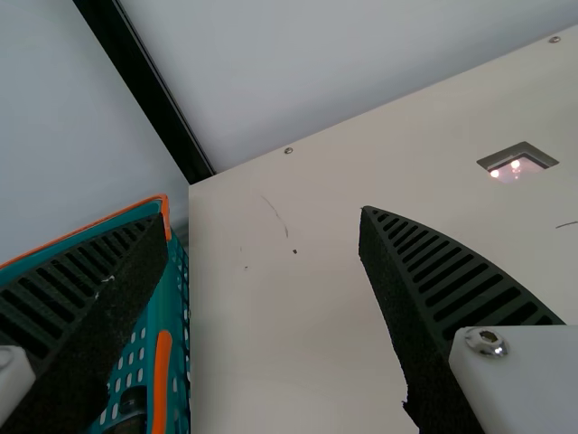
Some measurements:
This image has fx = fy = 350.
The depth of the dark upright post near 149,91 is 18.4in.
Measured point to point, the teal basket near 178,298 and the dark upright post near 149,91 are 11.0in apart.
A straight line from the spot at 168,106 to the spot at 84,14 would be 5.3in long.
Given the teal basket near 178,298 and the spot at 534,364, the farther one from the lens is the teal basket near 178,298.
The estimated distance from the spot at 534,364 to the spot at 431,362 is 0.8in.
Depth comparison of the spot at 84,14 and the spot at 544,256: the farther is the spot at 84,14.
